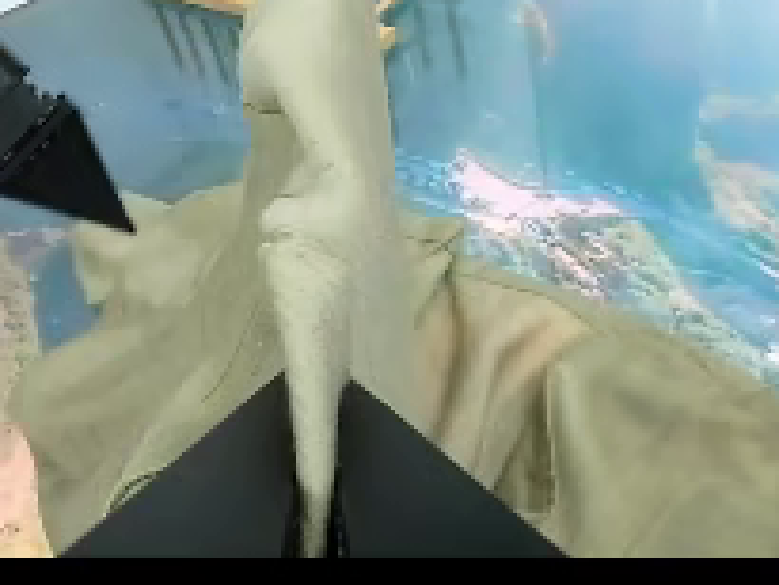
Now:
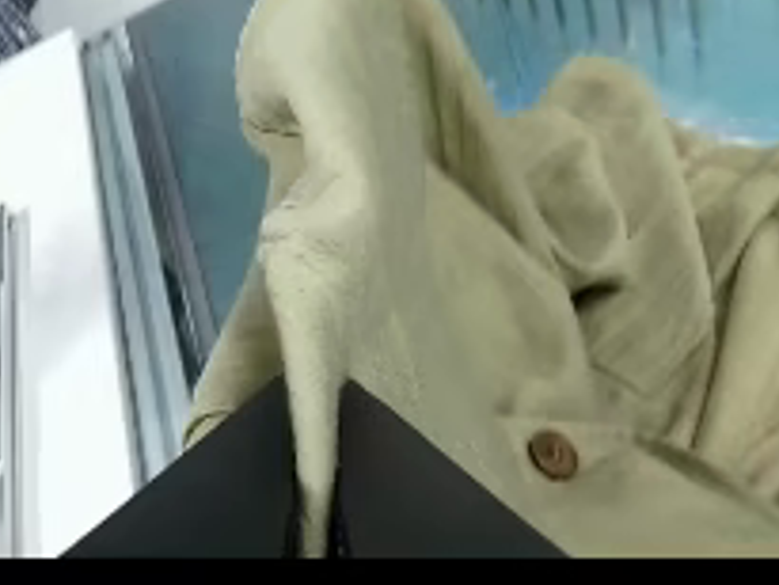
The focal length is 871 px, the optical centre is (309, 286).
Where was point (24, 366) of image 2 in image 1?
out of view
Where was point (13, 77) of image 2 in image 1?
out of view
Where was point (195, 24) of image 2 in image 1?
out of view
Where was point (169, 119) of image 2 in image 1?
out of view
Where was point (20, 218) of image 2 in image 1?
out of view
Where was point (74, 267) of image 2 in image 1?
out of view
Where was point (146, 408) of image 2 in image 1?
out of view
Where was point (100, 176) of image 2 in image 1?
out of view
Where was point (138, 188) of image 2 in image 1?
out of view
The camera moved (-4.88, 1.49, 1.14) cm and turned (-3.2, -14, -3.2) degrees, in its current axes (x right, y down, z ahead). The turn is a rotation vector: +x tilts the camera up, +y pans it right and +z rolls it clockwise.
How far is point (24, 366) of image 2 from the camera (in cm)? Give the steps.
Match in image 1: out of view, so can't triangulate
Estimated depth ≈ 66.3 cm
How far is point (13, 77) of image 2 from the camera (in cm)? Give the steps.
Match in image 1: out of view, so can't triangulate
Estimated depth ≈ 105.4 cm
